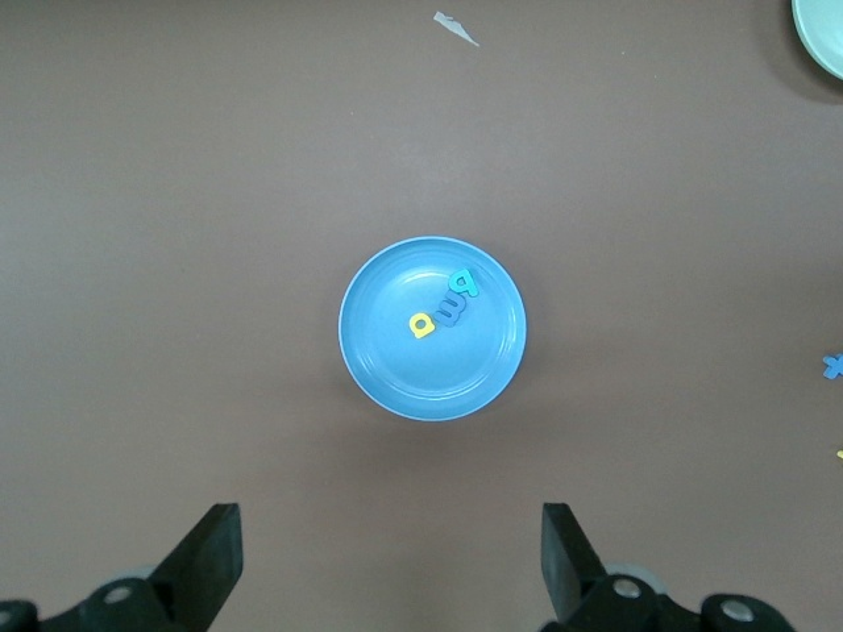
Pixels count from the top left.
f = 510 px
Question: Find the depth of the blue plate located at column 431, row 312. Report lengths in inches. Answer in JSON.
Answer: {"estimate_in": 21.8}

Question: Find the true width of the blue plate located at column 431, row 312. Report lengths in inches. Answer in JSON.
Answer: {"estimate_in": 7.8}

